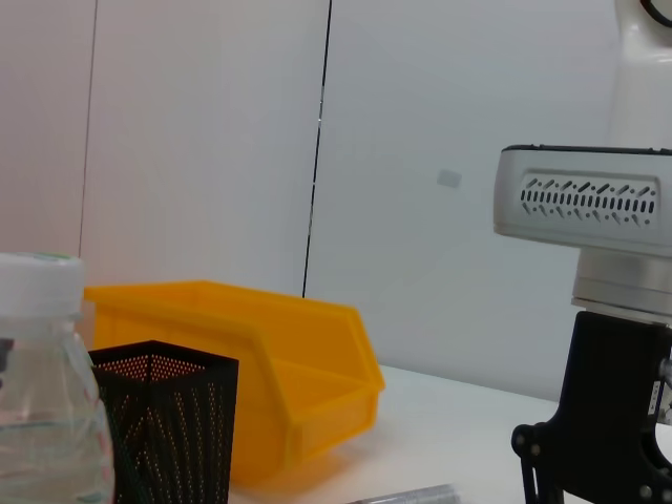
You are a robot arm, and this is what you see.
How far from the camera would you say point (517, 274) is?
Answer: Approximately 79.8 centimetres.
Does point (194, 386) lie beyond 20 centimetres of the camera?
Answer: Yes.
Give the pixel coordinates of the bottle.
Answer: (42, 399)
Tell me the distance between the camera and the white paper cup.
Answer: Not in view.
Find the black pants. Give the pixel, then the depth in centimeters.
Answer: Can't see any black pants.
